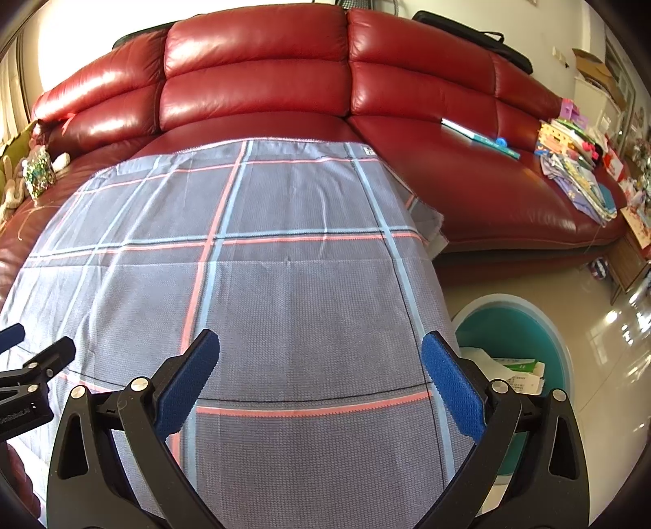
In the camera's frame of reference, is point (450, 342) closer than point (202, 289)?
Yes

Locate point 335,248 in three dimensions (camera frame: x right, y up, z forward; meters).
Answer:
(0.016, 0.014, 0.224)

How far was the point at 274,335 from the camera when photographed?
0.554 ft

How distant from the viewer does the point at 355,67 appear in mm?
704

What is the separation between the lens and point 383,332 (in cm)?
17.2

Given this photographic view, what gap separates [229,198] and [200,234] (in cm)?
6.6

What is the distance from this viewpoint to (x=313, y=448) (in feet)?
0.393

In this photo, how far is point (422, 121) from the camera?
75.5 cm

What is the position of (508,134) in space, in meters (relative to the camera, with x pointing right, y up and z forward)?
(0.908, 0.616, 0.803)

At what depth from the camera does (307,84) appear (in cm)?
69.9

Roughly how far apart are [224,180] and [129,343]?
0.233 m

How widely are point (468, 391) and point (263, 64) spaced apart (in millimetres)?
983

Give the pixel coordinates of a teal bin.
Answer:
[549,338]

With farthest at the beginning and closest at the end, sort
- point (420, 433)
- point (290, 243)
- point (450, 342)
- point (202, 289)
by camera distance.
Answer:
point (290, 243) → point (202, 289) → point (450, 342) → point (420, 433)

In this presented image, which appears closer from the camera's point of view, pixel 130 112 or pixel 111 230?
pixel 111 230

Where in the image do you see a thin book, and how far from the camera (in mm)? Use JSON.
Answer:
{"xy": [480, 138], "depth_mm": 629}

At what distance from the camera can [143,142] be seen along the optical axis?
0.641 metres

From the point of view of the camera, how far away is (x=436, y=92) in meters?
0.727

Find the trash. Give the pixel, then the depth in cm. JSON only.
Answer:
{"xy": [513, 370], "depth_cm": 23.1}

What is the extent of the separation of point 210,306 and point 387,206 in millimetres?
207
